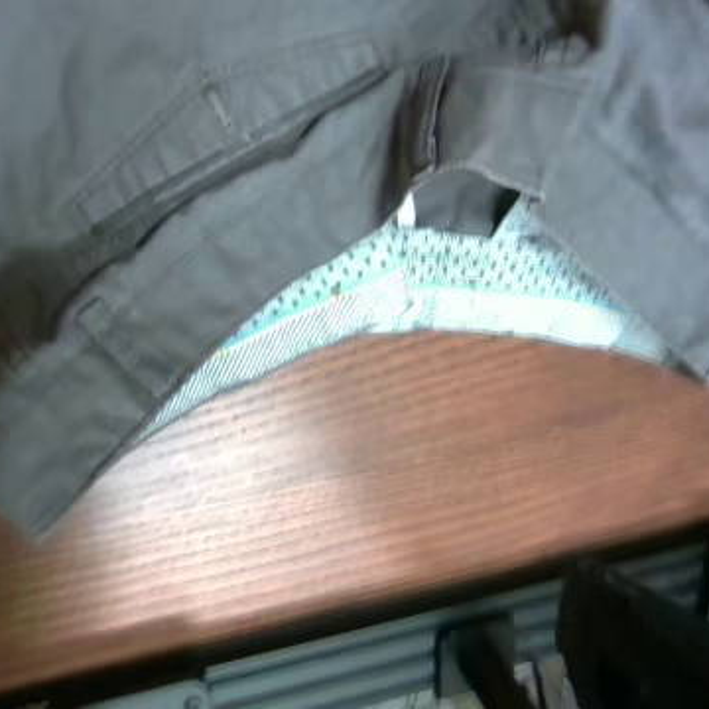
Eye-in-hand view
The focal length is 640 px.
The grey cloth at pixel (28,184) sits 0.20 m from the gripper's fingertips.
